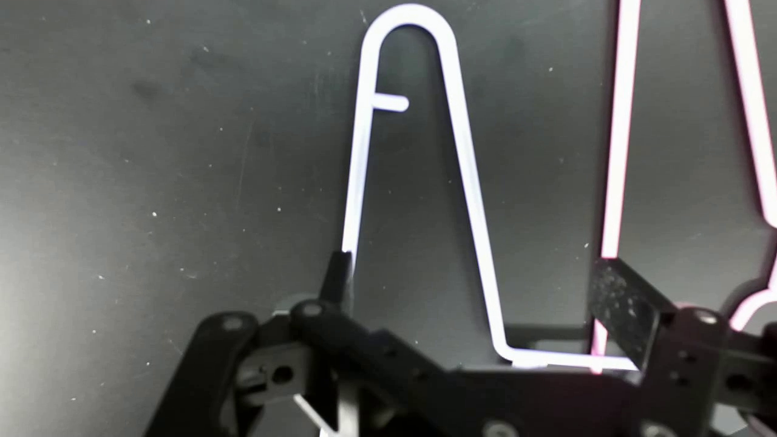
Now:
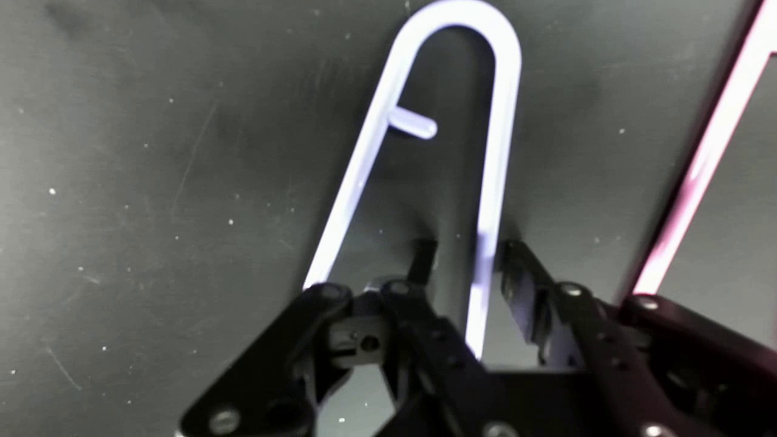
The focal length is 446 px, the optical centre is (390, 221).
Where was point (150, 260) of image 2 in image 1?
[229, 252]
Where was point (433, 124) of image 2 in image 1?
[405, 99]
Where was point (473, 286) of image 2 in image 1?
[473, 220]
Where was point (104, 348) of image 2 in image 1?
hidden
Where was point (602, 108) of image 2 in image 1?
[529, 55]
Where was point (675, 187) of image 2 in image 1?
[610, 102]
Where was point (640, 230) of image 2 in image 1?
[594, 143]
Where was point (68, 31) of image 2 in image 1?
[148, 99]
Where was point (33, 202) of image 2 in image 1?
[143, 225]
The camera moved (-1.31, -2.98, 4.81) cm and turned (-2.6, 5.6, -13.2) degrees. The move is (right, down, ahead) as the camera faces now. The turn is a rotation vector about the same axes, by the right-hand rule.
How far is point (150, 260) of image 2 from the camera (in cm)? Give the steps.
In image 1: (229, 252)
Lens distortion: small
With the camera's turn undone = (229, 252) rotated by (2.6, -5.6, 13.2) degrees = (178, 188)
Disparity in y = 188 − 260 = -72 px
Pixels from centre = 188 − 221 = -33 px
Depth = (focal length × move down − pixels from centre × move ahead) / disparity = (446 × (-2.98) − (-33) × 4.81) / (-72) = (-1329.08 − (-158.73)) / (-72) = -1170.35 / (-72) = 16.3 cm
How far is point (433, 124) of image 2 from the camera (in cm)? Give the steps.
In image 1: (405, 99)
Lens distortion: small
With the camera's turn undone = (405, 99) rotated by (2.6, -5.6, 13.2) degrees = (392, 79)
Disparity in y = 79 − 124 = -45 px
Pixels from centre = 79 − 221 = -142 px
Depth = (focal length × move down − pixels from centre × move ahead) / disparity = (446 × (-2.98) − (-142) × 4.81) / (-45) = (-1329.08 − (-683.02)) / (-45) = -646.06 / (-45) = 14.4 cm
